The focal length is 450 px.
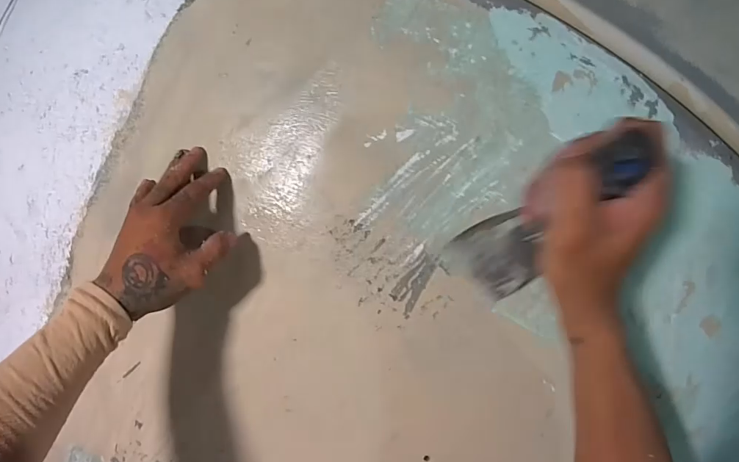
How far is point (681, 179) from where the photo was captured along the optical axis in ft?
1.103

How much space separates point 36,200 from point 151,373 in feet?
0.907

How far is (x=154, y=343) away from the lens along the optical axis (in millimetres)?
444

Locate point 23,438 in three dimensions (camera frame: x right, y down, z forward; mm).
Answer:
(-231, 145, 217)

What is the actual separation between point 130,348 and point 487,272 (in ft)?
1.276

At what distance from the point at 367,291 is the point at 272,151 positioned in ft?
0.495

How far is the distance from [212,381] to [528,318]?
31.6cm

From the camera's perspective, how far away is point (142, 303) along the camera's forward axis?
31.6 cm

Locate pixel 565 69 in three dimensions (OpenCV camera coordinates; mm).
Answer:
(171, -136, 346)

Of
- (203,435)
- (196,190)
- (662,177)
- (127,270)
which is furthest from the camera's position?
(203,435)

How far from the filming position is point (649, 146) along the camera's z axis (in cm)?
21.3

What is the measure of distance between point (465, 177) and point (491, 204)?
0.102 feet

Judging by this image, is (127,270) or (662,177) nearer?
(662,177)

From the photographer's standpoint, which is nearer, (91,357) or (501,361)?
(91,357)

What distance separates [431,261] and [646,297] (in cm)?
20.3

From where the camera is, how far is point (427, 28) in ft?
1.198

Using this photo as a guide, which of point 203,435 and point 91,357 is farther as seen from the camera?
point 203,435

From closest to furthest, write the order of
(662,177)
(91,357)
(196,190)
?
(662,177) < (91,357) < (196,190)

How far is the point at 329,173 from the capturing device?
390mm

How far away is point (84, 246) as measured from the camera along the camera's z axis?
453 mm

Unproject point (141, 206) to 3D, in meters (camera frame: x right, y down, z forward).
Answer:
(-0.188, -0.020, 0.341)

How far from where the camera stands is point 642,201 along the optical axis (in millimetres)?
220

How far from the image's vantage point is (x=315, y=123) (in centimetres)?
38.9
